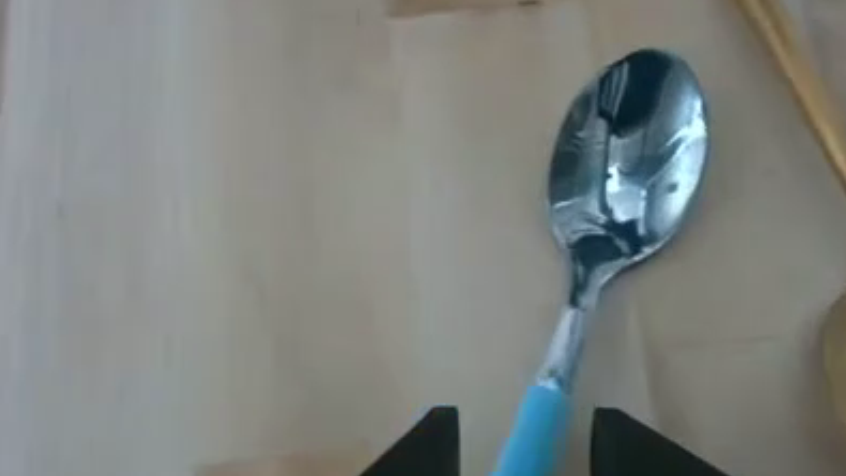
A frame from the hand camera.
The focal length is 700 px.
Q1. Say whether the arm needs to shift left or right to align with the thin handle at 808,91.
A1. right

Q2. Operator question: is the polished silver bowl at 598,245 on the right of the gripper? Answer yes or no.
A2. yes

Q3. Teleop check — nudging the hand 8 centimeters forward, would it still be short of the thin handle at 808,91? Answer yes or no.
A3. no

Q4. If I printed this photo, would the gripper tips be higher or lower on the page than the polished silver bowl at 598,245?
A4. lower

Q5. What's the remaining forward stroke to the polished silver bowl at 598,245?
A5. 1.3 inches

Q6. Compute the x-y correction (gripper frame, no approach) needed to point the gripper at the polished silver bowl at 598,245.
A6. right 0.6 inches / up 0.9 inches

